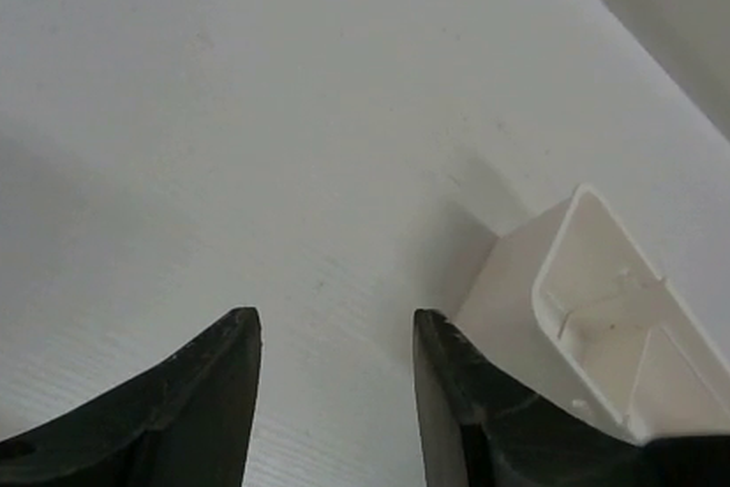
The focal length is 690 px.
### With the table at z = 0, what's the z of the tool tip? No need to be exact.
I'd estimate 4 in.

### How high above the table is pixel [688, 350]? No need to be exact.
Its height is 2 in.

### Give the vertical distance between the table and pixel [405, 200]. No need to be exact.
It's 0 in up.

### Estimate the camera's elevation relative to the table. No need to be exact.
The camera is at 9 in.

